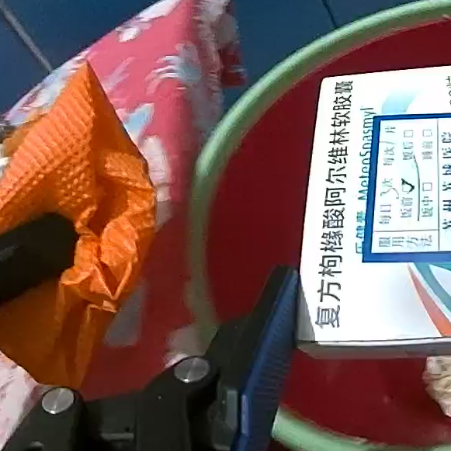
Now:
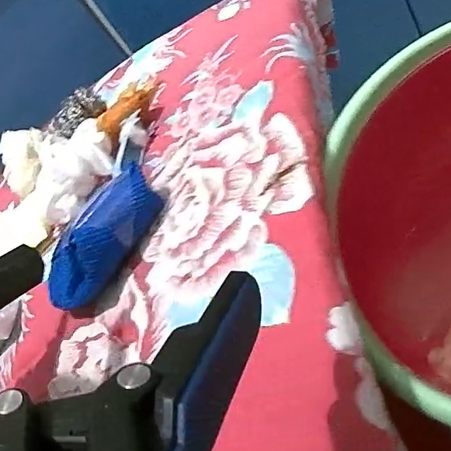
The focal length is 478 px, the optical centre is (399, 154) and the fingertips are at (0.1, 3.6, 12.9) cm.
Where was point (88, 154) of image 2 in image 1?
out of view
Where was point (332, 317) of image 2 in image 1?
[175, 339]
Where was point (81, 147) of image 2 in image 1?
out of view
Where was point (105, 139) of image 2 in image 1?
[9, 163]
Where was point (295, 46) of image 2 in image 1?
[178, 67]
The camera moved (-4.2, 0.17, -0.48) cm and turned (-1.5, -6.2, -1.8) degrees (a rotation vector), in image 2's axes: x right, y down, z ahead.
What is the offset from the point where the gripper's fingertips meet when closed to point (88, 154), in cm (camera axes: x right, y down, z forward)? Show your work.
In image 1: out of view, so can't triangulate
Depth by eye: about 27.1 cm
Right of the camera: about -20.8 cm
Down from the camera: about 0.0 cm
From the fingertips = (right, down, depth) - fingertips = (-20.8, 0.0, 27.1) - (0.1, 3.6, 12.9) = (-20.9, -3.6, 14.2) cm
Would closing now pinch that exact spot? no
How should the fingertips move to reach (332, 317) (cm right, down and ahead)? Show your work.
In image 1: (175, 339)
Lens distortion: too large to triangulate
Depth by eye: about 16.6 cm
Right of the camera: about -2.4 cm
Down from the camera: about 5.9 cm
From the fingertips = (right, down, depth) - fingertips = (-2.4, 5.9, 16.6) - (0.1, 3.6, 12.9) = (-2.5, 2.3, 3.7) cm
Would closing now pinch that exact spot? no
